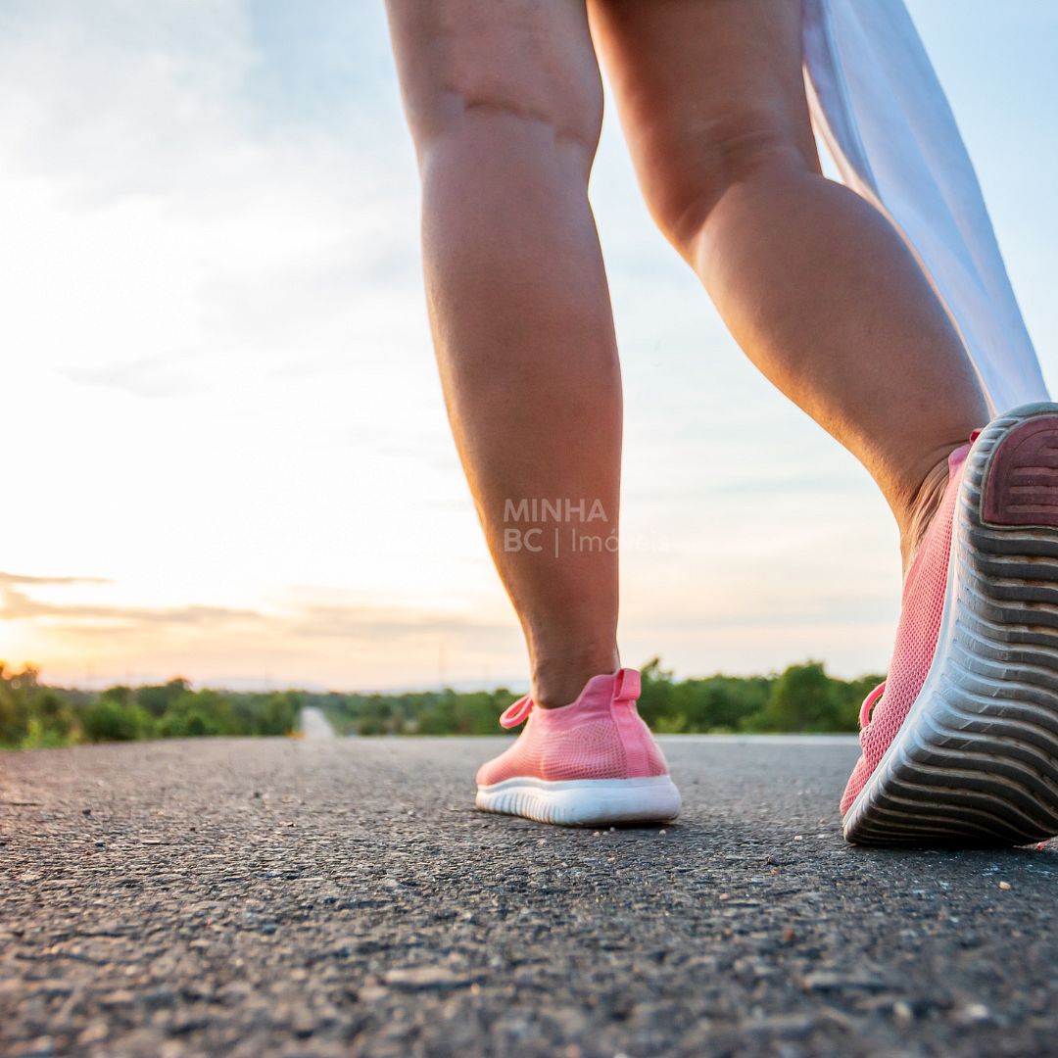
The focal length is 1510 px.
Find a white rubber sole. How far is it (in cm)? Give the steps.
Position in the image: (583, 801)
Edges: (477, 798), (678, 801)
Size in pixels = sqrt((678 - 477)**2 + (801 - 798)**2) = 201 px
True size ~ 11.4 cm
Distance from the camera = focal length * true size / size in pixels = 1510 * 11.4 / 201 = 85.6 cm
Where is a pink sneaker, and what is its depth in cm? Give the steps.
Position in the image: (581, 762)
Edges: (477, 775), (659, 751)
Size in pixels = sqrt((659 - 477)**2 + (775 - 751)**2) = 184 px
True size ~ 10.6 cm
Distance from the camera = focal length * true size / size in pixels = 1510 * 10.6 / 184 = 87.0 cm
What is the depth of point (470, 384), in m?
0.829
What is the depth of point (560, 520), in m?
0.836
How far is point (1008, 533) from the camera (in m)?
0.692
